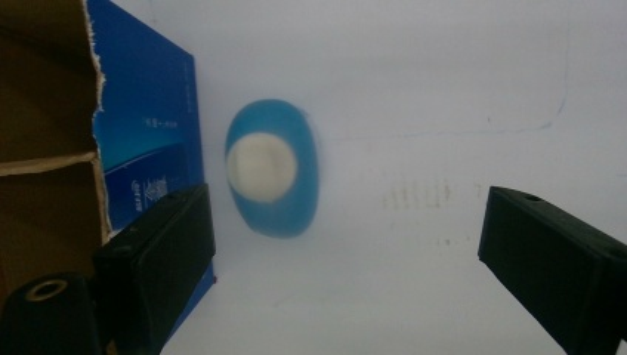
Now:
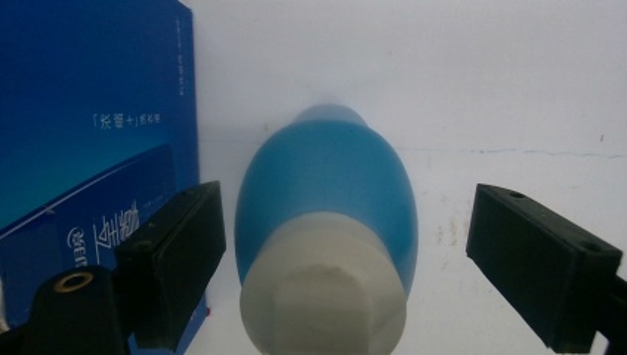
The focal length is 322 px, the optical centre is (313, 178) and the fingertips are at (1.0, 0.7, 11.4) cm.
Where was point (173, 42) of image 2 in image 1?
[183, 76]
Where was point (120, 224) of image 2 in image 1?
[156, 187]
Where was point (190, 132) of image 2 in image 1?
[195, 138]
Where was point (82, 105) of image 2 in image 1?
[136, 111]
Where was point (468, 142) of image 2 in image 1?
[395, 129]
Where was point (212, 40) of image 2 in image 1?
[208, 75]
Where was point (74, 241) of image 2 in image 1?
[135, 188]
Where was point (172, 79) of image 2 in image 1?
[183, 100]
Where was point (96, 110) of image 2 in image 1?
[143, 115]
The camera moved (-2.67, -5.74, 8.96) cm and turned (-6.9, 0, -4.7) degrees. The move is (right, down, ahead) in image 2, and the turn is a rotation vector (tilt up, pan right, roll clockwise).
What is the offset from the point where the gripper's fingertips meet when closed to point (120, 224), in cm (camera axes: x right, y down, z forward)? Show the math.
Match in image 1: (156, 187)
Lens distortion: small
Without the rotation = (156, 187) rotated by (6.9, 0, 4.7) degrees = (156, 135)
Disparity in y = 135 − 224 = -89 px
Pixels from centre = 135 − 178 = -43 px
Depth = (focal length × move down − pixels from centre × move ahead) / disparity = (322 × (-5.74) − (-43) × 8.96) / (-89) = (-1848.28 − (-385.28)) / (-89) = -1463 / (-89) = 16.4 cm
Right of the camera = (x − centre x) × depth / focal length = (120 − 313) × 16.4 / 322 = -9.8 cm
Down from the camera = (y − centre y) × depth / focal length = (224 − 178) × 16.4 / 322 = 2.3 cm
Offset = (right, down, depth) − fingertips = (-9.8, 2.3, 16.4) − (1.0, 0.7, 11.4) = (-10.8, 1.6, 5.0) cm
Between the fingers? no
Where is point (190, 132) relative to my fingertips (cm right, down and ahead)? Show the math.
Match in image 1: (195, 138)
Lens distortion: small
Without the rotation = (195, 138) rotated by (6.9, 0, 4.7) degrees = (197, 88)
Disparity in y = 88 − 132 = -44 px
Pixels from centre = 88 − 178 = -90 px
Depth = (focal length × move down − pixels from centre × move ahead) / disparity = (322 × (-5.74) − (-90) × 8.96) / (-44) = (-1848.28 − (-806.4)) / (-44) = -1041.88 / (-44) = 23.7 cm
Right of the camera = (x − centre x) × depth / focal length = (190 − 313) × 23.7 / 322 = -9.1 cm
Down from the camera = (y − centre y) × depth / focal length = (132 − 178) × 23.7 / 322 = -3.4 cm
Offset = (right, down, depth) − fingertips = (-9.1, -3.4, 23.7) − (1.0, 0.7, 11.4) = (-10.1, -4.1, 12.3) cm
Between the fingers? no
